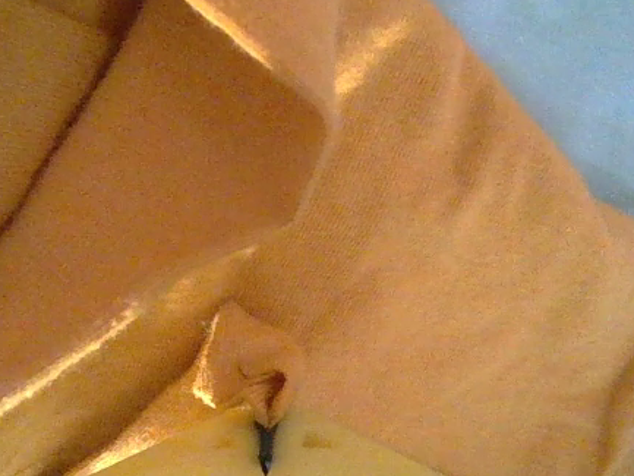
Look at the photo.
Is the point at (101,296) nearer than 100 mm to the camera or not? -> Yes.
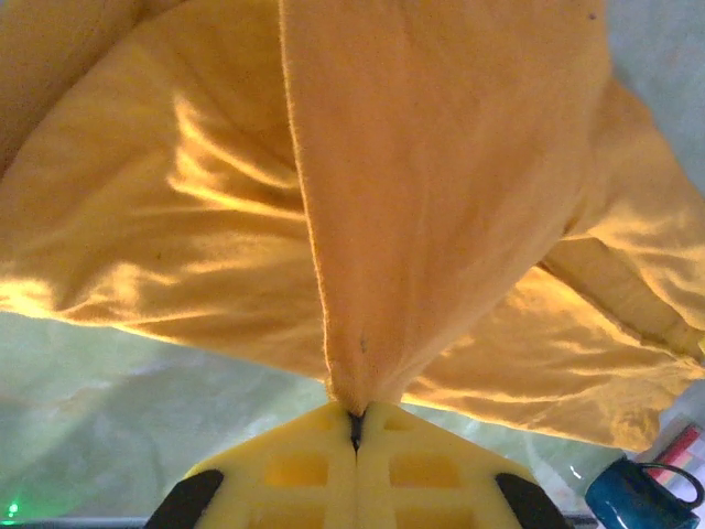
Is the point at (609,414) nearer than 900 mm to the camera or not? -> Yes.
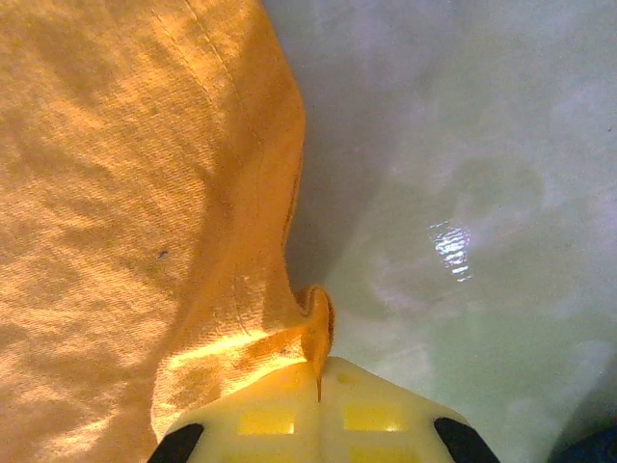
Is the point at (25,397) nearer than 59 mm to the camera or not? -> No.
